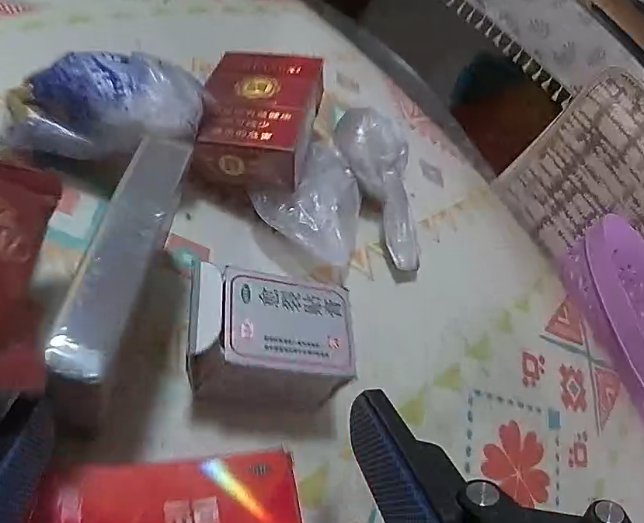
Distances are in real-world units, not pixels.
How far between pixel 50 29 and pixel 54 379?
0.247 metres

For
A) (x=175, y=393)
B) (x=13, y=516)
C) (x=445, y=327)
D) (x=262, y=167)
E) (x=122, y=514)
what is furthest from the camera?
(x=445, y=327)

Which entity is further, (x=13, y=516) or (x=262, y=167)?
(x=262, y=167)

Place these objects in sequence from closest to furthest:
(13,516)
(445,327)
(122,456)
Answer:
(13,516) < (122,456) < (445,327)

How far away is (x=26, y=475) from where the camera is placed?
77 mm

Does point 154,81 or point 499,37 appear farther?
point 499,37

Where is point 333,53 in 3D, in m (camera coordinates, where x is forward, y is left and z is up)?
(0.356, -0.016, 0.164)

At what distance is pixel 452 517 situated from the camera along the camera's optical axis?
7.4cm

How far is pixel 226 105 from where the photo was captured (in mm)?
209

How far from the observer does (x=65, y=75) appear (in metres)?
0.159

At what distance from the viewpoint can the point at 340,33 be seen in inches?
15.24

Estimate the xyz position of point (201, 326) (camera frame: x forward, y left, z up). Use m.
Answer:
(0.135, 0.035, -0.019)

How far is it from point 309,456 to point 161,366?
2.50 inches

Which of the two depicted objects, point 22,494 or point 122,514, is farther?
point 122,514

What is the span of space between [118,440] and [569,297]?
308 mm

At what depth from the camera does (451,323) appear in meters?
0.240

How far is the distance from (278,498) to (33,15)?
306mm

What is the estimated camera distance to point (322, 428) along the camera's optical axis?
174 millimetres

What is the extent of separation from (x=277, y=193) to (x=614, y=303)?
28.2cm

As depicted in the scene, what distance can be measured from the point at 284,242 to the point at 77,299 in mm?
123

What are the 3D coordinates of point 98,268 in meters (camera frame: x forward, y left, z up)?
(0.108, 0.055, -0.002)

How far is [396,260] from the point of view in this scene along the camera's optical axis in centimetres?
23.5

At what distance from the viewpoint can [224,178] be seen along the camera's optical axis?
20.4 centimetres
